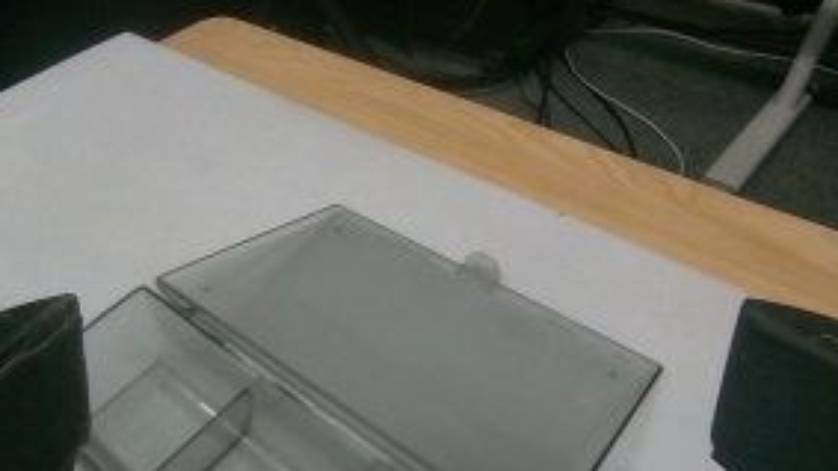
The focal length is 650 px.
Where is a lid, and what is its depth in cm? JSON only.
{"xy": [493, 392], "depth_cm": 27.2}
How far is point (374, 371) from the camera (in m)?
0.284
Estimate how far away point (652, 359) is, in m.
0.278
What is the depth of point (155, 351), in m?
0.300
